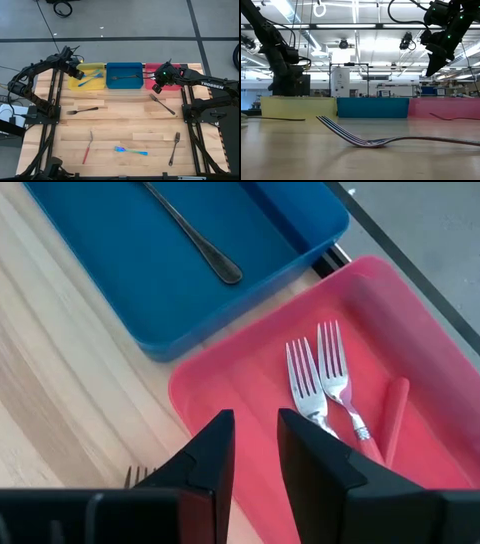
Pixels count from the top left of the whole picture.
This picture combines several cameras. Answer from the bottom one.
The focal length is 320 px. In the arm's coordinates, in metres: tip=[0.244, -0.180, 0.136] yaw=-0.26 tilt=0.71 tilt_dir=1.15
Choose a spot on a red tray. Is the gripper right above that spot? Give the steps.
Red tray: pixel (431, 384)
Spot straight below the gripper: (216, 453)
Offset right in the picture ≈ 0.167 m
Offset up in the picture ≈ 0.053 m
Picture right, in the arm's axes = (cos(yaw), sin(yaw)) = (cos(-0.26), sin(-0.26)) = (0.966, -0.257)
Picture up, in the arm's axes = (-sin(yaw), cos(yaw)) = (0.257, 0.966)
Move = offset right × picture right + offset up × picture up = 0.167 × (0.966, -0.257) + 0.053 × (0.257, 0.966) = (0.175, 0.008) m
Goal = tip + move = (0.244, -0.180) + (0.175, 0.008) = (0.419, -0.172) m
Length of the move = √(0.175² + 0.008²) = 0.175 m
Lined up (within 0.02 m)? 0.175 ≥ 0.02, so no
